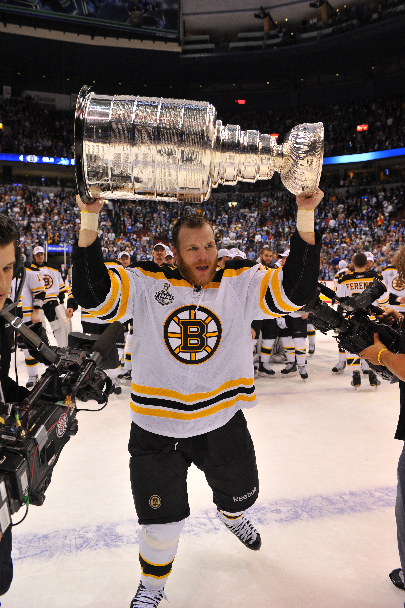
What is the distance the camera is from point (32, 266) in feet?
18.4

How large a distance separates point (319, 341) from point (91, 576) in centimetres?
703

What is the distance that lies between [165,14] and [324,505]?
85.4ft

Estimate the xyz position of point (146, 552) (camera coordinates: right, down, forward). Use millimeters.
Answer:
(-259, 1150, 1873)

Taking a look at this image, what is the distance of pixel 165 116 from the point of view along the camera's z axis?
1.40 m

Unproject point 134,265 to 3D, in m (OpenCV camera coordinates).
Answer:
(-0.34, -0.20, 2.05)

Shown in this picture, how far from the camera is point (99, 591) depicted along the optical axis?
2.05 meters

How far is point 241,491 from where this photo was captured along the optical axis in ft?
6.79

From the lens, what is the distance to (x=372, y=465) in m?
3.40

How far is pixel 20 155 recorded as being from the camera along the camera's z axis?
2495 centimetres

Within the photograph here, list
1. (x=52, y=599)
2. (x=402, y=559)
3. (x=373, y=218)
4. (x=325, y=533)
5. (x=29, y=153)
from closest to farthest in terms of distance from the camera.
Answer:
(x=402, y=559)
(x=52, y=599)
(x=325, y=533)
(x=373, y=218)
(x=29, y=153)

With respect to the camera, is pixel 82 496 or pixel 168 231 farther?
pixel 168 231

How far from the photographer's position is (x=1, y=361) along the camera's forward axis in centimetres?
146

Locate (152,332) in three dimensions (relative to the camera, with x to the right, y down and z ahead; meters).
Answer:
(-0.24, 0.14, 1.92)

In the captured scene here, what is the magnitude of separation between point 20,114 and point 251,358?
3021cm

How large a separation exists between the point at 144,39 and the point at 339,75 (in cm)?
1278

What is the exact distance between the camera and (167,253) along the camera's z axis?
6.32 meters

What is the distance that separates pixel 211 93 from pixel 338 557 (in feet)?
103

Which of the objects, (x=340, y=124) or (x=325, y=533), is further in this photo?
(x=340, y=124)

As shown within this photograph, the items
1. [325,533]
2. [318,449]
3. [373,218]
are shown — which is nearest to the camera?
[325,533]

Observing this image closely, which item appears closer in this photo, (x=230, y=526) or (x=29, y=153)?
(x=230, y=526)

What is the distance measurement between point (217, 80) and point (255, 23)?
12.8 feet

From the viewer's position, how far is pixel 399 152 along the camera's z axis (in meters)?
22.2
